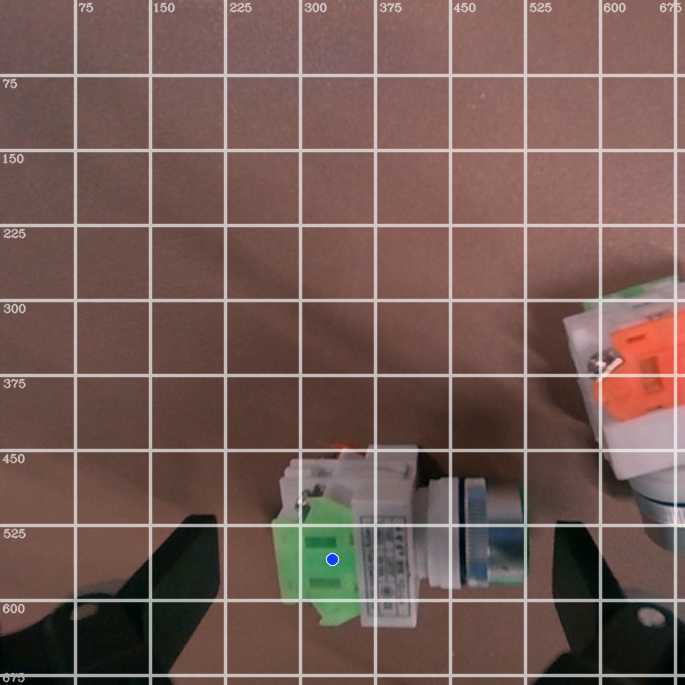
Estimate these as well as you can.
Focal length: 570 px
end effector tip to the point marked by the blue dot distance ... 2.9cm.
